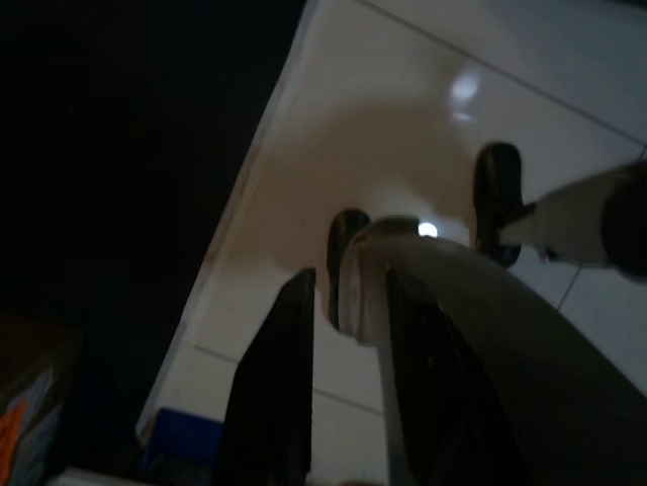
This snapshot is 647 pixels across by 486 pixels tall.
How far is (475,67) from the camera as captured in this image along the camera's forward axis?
59.8 cm

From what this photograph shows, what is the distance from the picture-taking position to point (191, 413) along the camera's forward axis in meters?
0.67

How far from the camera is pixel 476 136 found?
2.020 ft

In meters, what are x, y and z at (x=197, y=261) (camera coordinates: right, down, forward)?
(-0.194, 0.030, 0.617)

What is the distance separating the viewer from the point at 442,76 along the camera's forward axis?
0.60 metres

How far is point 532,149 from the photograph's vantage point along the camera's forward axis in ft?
2.05

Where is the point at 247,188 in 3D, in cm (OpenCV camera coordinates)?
(-11.6, -7.7, 60.1)

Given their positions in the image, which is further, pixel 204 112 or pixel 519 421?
pixel 204 112

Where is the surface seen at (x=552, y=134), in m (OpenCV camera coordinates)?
(0.342, -0.163, 0.623)

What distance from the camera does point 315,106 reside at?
0.59 metres

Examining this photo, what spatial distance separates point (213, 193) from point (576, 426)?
1.857ft

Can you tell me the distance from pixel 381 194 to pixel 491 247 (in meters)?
0.18

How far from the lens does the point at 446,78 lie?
0.60 metres

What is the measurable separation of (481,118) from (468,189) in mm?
106

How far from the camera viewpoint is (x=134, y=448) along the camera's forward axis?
0.68m

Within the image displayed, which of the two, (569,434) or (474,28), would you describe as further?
(474,28)

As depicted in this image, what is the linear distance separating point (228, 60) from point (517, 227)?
1.459 feet

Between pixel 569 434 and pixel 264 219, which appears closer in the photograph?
pixel 569 434

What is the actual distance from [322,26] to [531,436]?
0.59m

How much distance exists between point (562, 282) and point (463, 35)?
1.346ft

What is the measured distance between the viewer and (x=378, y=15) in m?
0.57
